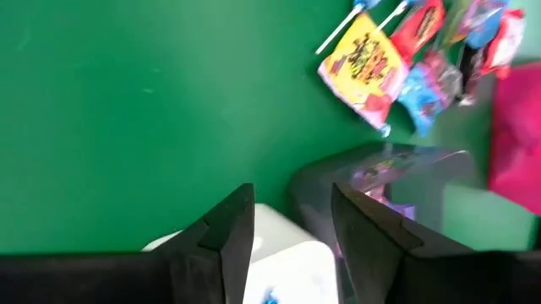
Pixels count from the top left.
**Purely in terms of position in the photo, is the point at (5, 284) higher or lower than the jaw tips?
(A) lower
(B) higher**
A

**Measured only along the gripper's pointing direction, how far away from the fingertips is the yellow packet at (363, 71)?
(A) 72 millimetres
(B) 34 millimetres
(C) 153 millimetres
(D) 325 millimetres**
C

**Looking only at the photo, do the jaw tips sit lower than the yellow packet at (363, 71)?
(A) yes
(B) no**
A

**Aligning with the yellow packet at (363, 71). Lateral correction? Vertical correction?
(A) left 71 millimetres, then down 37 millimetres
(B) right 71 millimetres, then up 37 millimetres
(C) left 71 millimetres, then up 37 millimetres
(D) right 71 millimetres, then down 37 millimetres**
B

